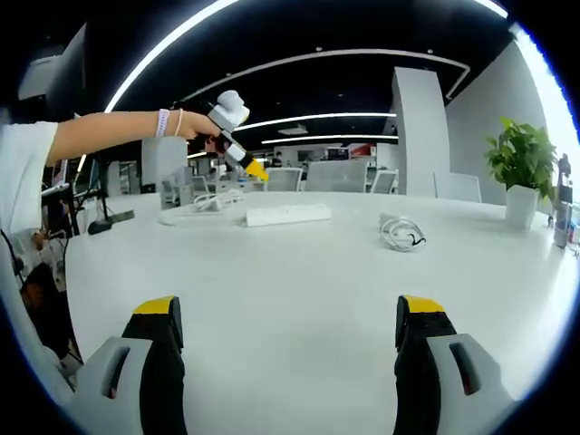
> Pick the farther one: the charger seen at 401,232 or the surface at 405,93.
The surface at 405,93.
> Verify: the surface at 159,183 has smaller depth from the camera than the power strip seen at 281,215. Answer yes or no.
No.
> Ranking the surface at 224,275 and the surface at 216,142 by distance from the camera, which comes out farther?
The surface at 216,142.
